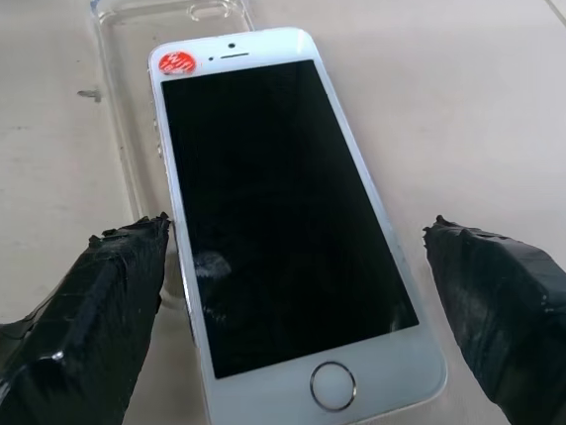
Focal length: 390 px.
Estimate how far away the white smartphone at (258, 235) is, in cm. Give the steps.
True size ≈ 5.7 cm
Edge pixels: (179, 251), (385, 212)
Apparent size = sqrt((385 - 179)^2 + (251 - 212)^2) = 210 px
Distance = focal length * true size / apparent size = 390 * 5.7 / 210 = 10.6 cm
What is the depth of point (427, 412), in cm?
9.6
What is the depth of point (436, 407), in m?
0.097
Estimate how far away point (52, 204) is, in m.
0.116
